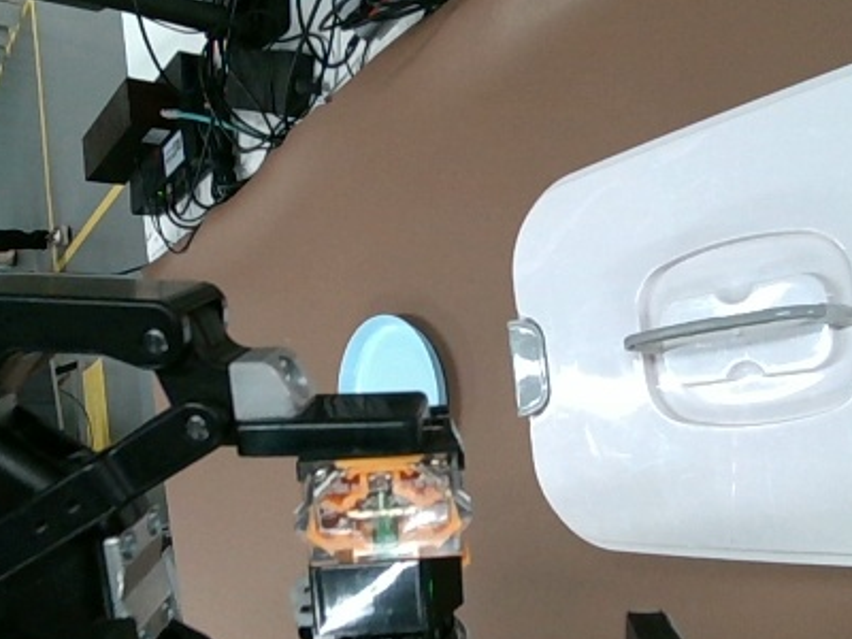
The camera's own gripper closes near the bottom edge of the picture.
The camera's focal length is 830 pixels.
The switch at x=384, y=561 lies at roughly 17.2 cm from the camera.
